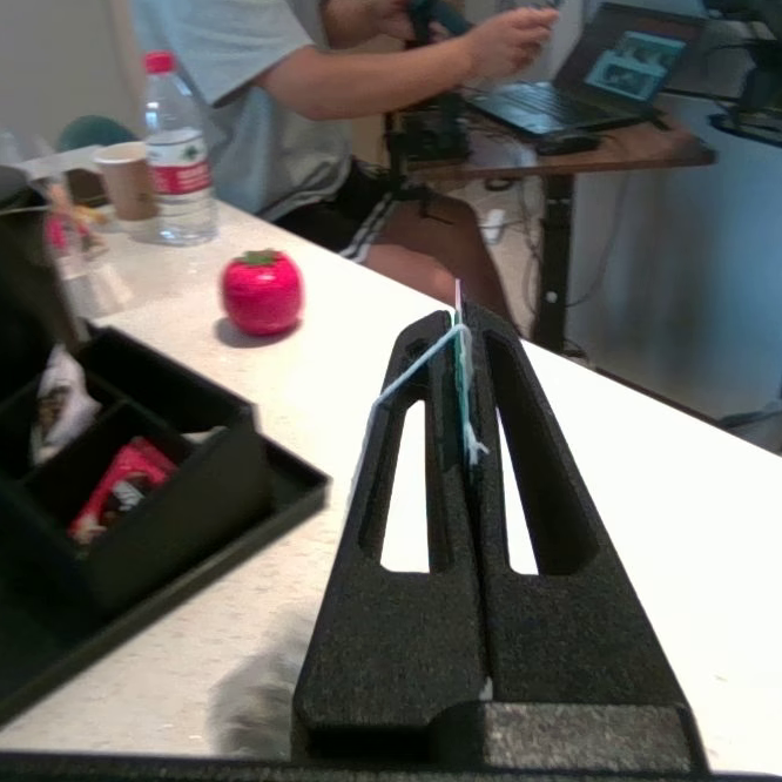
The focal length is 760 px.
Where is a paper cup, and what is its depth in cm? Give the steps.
Location: (121, 157)
Opposite edges: (117, 144), (133, 221)
Apparent size = √((133 - 117)² + (221 - 144)²) = 79 px
Real size ≈ 9.8 cm
Depth = focal length × real size / apparent size = 760 × 9.8 / 79 = 94.3 cm
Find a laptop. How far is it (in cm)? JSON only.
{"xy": [638, 40], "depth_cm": 146.7}
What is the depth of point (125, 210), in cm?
93.6
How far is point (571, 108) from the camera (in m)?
1.453
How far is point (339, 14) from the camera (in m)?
1.375
